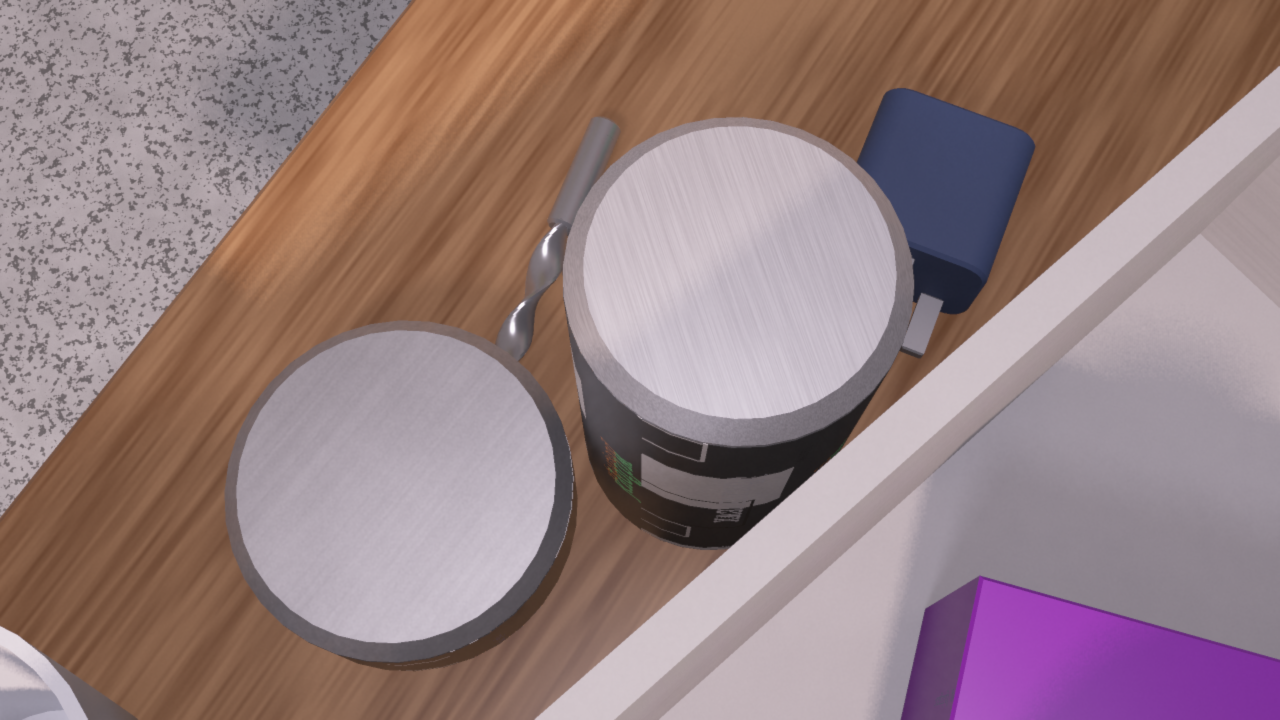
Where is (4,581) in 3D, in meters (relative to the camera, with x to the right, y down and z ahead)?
(-0.166, 0.058, 0.354)

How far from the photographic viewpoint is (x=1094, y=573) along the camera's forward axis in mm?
352

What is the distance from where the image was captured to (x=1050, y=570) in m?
0.35

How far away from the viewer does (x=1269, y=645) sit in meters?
0.35

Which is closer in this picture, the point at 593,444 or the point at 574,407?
the point at 593,444

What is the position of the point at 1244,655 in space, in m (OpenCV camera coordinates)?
(0.128, 0.063, 0.287)

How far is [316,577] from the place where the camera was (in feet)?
1.05

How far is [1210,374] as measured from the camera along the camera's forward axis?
0.37m

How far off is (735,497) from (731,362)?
52mm

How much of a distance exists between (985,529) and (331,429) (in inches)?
6.71

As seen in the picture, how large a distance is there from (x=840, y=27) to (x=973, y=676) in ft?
0.67

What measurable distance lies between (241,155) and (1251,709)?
47.86 inches

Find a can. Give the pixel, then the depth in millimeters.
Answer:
(729, 321), 247 millimeters

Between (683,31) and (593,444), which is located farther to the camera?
(683,31)

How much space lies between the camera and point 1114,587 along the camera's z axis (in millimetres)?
351

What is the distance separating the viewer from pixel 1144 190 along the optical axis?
0.20 metres

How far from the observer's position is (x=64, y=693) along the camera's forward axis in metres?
0.26

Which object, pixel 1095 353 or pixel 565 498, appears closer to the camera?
pixel 565 498
